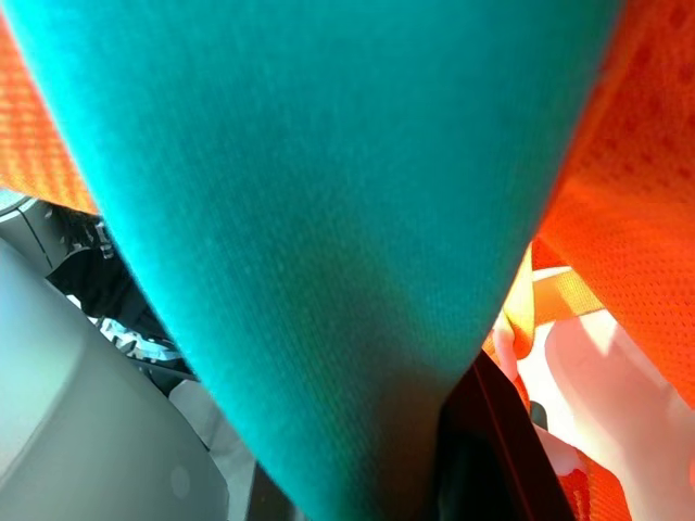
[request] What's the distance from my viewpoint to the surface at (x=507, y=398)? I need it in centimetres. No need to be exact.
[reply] 7 centimeters
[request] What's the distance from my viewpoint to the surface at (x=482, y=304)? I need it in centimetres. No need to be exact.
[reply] 6 centimeters
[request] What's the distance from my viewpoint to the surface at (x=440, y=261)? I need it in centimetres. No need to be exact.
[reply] 5 centimeters
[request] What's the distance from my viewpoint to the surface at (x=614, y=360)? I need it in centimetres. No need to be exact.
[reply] 20 centimeters
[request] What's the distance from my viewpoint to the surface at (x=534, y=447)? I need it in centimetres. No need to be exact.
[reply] 6 centimeters
